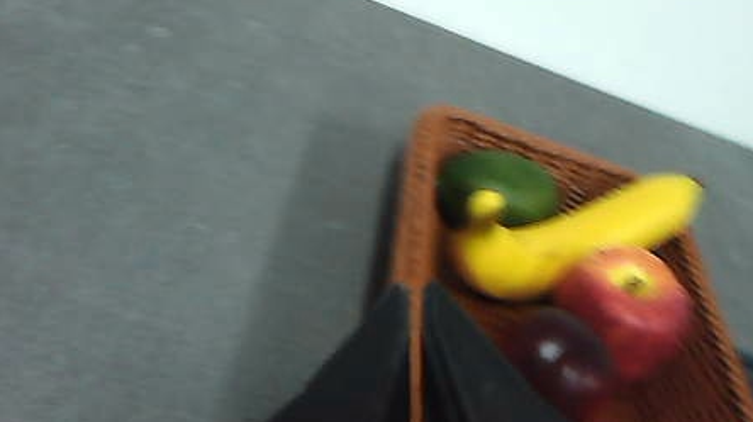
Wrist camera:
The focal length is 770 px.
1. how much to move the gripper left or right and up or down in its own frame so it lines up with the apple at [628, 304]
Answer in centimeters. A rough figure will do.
11 cm right, then 16 cm down
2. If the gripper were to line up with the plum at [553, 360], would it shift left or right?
Right
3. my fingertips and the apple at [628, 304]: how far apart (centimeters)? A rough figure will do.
Approx. 30 cm
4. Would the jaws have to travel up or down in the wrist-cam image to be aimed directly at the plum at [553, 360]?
Down
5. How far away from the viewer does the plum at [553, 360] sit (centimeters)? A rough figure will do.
Approx. 35 cm
